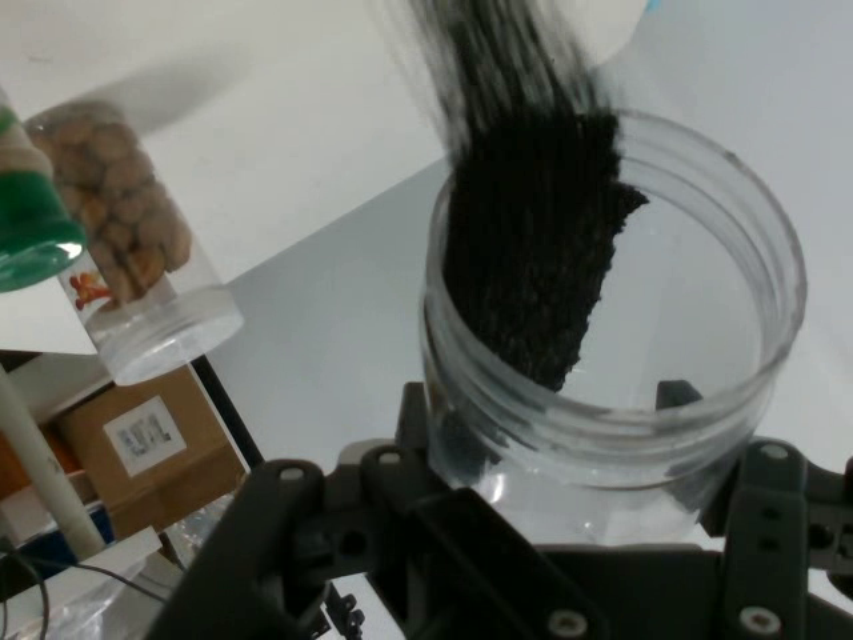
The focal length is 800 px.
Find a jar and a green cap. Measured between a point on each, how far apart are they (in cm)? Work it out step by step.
Jar: pixel (152, 303), depth ≈ 35.9 cm
Green cap: pixel (43, 240), depth ≈ 24.1 cm
Offset in the image plane ≈ 1.8 cm
Depth offset = 35.9 - 24.1 = 11.8 cm
Straight-line distance = √(offset in the image plane² + depth offset²) = √(1.8² + 11.8²) = 11.9 cm
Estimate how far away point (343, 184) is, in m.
0.69
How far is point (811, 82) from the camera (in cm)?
86.2
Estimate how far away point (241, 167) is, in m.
0.54
